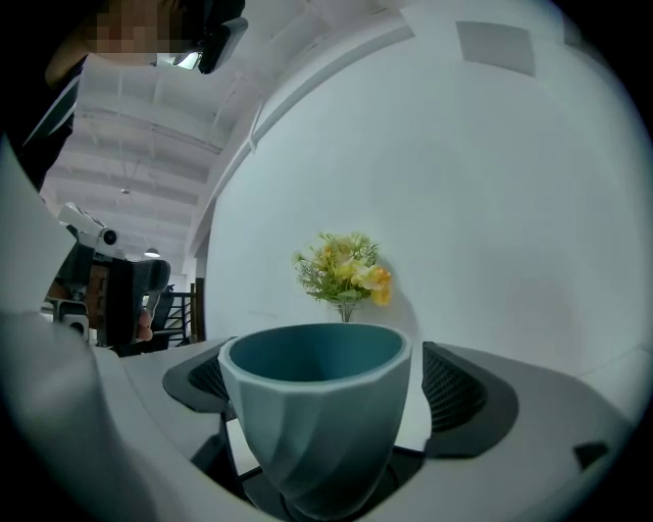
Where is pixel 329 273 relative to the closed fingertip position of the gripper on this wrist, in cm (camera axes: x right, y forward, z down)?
(0.9, 16.5, -3.2)

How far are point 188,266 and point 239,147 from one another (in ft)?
18.104

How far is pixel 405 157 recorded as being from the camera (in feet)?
0.987

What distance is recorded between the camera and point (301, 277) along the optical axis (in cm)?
29.6

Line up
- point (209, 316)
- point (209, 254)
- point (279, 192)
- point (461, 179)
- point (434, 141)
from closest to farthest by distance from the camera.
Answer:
point (461, 179) < point (434, 141) < point (279, 192) < point (209, 316) < point (209, 254)

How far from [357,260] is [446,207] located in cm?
20.6

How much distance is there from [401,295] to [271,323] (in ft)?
1.489

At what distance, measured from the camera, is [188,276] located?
4.510m

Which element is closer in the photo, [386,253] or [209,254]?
[386,253]

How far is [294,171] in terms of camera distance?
0.562 m

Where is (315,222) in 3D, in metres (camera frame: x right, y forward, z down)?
(-0.036, 0.447, -0.116)

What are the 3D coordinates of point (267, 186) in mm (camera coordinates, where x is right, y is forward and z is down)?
(-298, 690, -376)

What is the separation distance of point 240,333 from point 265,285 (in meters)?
0.367

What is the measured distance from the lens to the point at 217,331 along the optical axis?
965 mm

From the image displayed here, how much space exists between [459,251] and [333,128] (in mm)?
570

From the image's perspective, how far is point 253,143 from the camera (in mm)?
925

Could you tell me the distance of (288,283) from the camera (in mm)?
491

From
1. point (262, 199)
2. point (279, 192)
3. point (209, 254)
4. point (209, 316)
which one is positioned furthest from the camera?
point (209, 254)

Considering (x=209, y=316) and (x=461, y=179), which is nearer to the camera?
(x=461, y=179)

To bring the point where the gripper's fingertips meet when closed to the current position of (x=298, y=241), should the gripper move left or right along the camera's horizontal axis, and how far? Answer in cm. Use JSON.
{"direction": "left", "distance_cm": 8.7}

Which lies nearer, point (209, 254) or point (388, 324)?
point (388, 324)

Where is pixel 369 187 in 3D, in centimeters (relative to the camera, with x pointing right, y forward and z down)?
(10.4, 35.1, -18.5)

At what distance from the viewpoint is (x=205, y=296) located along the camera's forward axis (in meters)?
1.311

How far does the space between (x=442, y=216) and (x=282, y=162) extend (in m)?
0.702

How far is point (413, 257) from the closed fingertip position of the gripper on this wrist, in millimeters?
251

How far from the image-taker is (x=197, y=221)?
251.3 cm

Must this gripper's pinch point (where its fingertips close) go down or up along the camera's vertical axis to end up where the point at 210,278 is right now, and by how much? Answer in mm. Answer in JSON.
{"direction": "down", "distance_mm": 103}
